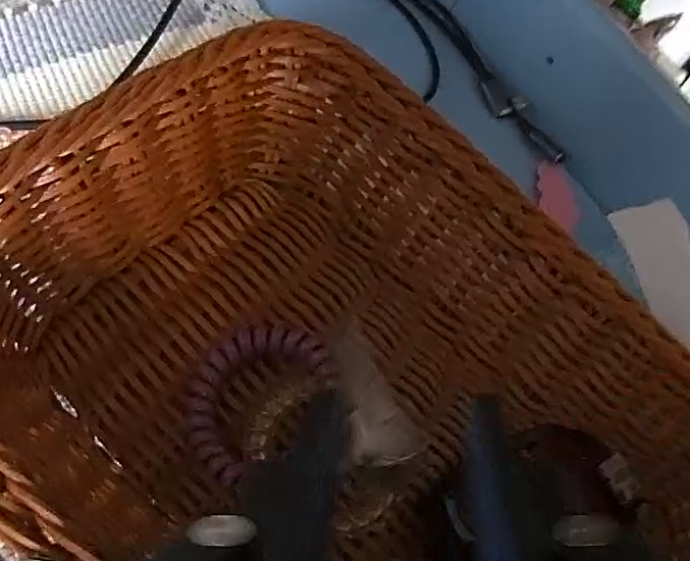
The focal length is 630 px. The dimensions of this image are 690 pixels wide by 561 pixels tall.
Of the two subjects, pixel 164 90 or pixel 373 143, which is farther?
pixel 373 143

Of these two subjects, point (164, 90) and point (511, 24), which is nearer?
point (164, 90)

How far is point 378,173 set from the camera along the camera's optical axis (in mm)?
239

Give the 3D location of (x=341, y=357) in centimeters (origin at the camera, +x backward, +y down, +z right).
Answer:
(-21.8, 2.7, -0.1)

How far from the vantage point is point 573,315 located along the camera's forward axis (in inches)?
8.70

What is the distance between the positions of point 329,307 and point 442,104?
17.0 centimetres

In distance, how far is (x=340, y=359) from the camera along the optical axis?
0.215 metres

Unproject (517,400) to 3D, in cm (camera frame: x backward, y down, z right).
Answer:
(-23.9, 4.8, 6.7)

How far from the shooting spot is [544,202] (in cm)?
33.2

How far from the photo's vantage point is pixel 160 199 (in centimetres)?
21.3

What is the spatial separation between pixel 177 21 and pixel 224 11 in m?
0.029

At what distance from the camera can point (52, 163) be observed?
0.167 meters

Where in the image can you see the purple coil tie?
(246,374)

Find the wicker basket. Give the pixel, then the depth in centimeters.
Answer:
(98,201), 18.9 centimeters

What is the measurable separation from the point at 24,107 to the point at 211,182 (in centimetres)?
9.7

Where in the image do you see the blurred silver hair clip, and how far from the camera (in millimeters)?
[368,400], 210 millimeters

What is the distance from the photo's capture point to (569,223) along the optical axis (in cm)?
33.2

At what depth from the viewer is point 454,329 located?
243 millimetres

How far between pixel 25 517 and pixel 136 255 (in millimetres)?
112
